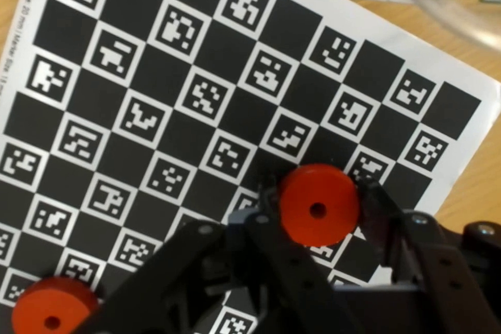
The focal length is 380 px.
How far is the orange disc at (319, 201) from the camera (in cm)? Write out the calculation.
Physical size ≈ 3.7 cm
Opposite edges: (319, 164), (319, 246)
Apparent size = 246 - 164 = 82 px
Distance from the camera = focal length · physical size / apparent size = 380 · 3.7 / 82 = 17.1 cm
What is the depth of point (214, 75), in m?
0.157
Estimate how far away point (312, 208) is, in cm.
16.7
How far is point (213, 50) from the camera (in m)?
0.155
